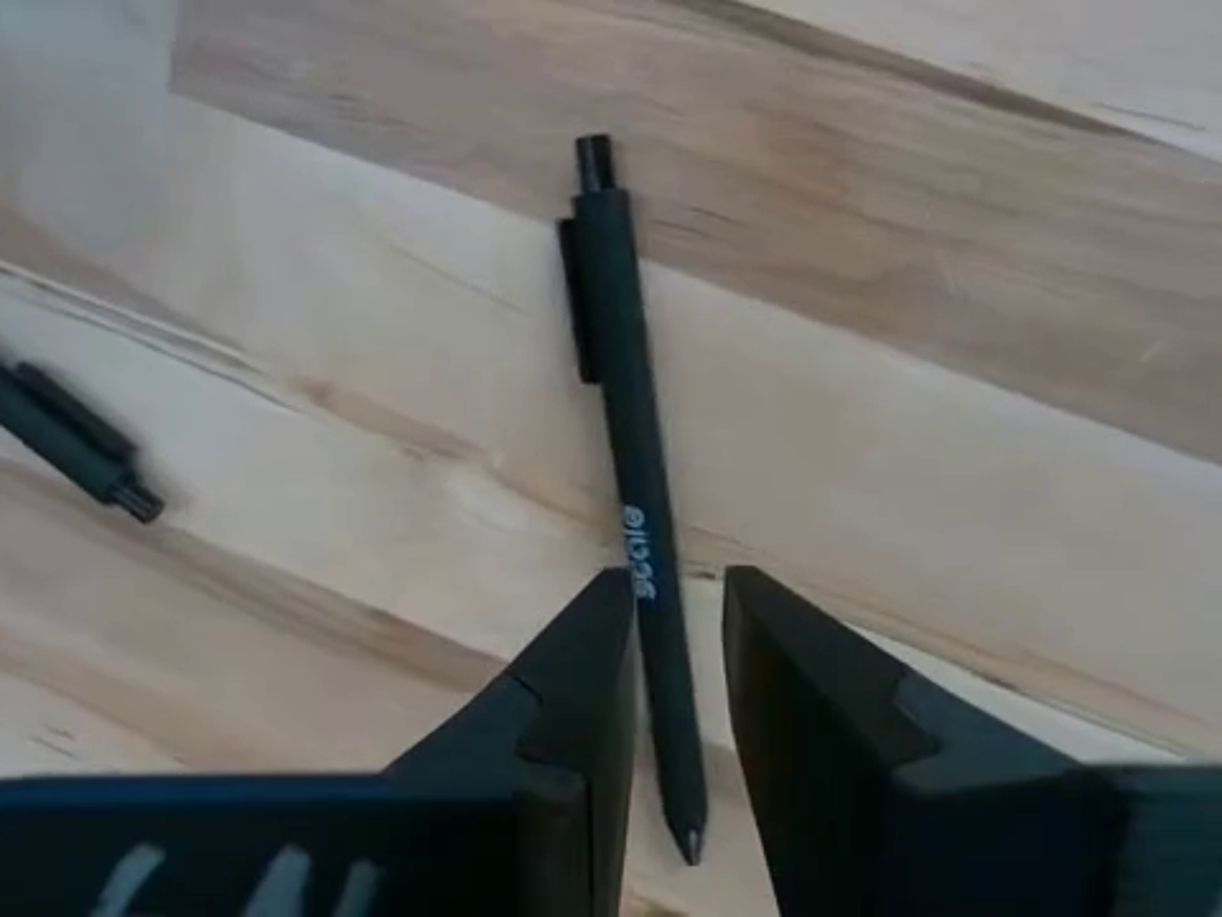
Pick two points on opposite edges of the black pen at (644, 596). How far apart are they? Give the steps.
Actual span: about 14.9 cm
Endpoints: (584, 135), (678, 850)
Span in the image = sqrt((678 - 584)^2 + (850 - 135)^2) = 721 px
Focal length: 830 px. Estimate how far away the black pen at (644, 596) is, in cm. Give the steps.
Depth = focal length * actual span / span in the image = 830 * 14.9 / 721 = 17.2 cm
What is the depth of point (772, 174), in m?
0.144
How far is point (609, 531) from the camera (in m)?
0.167
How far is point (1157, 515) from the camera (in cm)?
15.3
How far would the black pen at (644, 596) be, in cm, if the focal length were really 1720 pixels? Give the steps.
Depth = focal length * actual span / span in the image = 1720 * 14.9 / 721 = 35.5 cm
